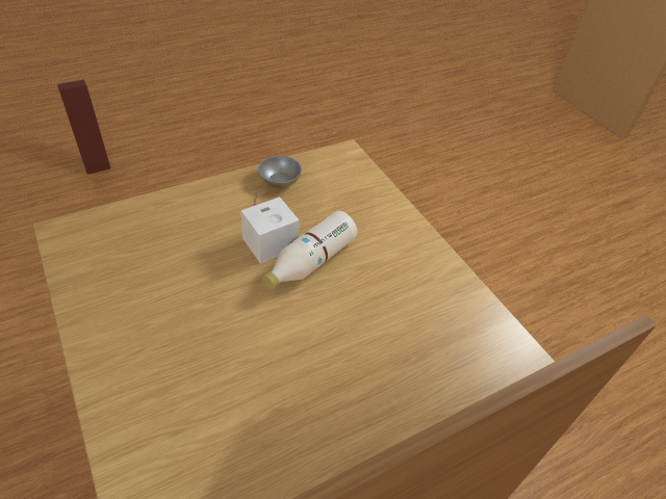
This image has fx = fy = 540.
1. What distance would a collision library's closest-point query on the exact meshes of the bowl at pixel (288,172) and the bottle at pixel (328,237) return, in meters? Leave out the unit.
0.138
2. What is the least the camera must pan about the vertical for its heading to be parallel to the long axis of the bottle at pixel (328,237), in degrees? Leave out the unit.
38
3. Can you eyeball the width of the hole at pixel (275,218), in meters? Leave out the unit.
0.026
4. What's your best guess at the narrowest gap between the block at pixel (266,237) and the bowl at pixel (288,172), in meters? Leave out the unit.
0.094
